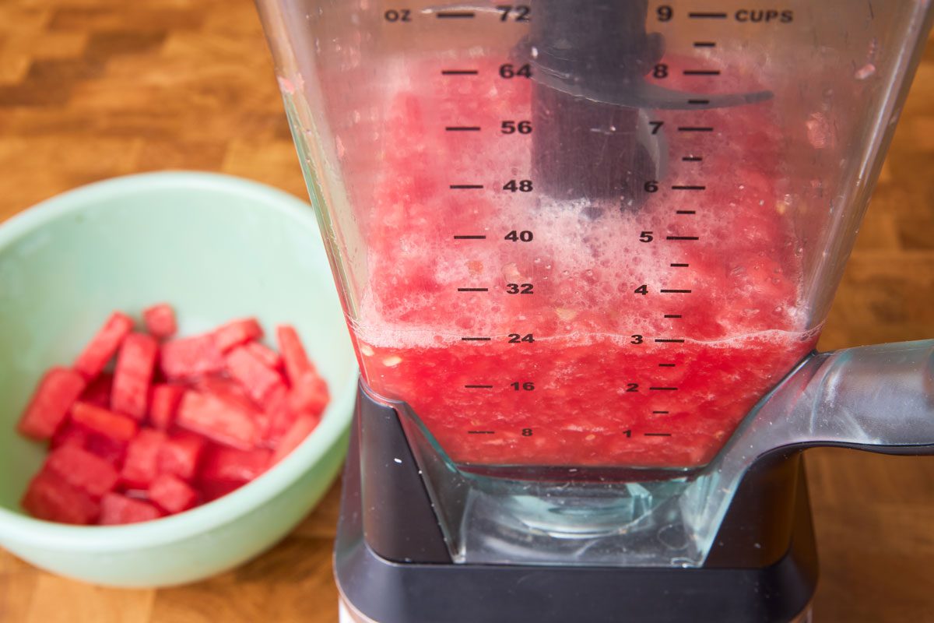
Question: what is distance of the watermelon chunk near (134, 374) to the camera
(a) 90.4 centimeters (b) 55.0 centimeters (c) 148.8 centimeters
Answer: b

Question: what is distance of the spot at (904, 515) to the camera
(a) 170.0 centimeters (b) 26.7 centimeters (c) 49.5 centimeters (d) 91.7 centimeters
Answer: c

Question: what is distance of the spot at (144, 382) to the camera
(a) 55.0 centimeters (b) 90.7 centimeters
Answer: a

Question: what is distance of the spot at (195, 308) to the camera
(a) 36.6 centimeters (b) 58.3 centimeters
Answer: b

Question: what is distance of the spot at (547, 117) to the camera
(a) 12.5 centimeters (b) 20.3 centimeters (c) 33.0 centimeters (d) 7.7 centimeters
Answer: c

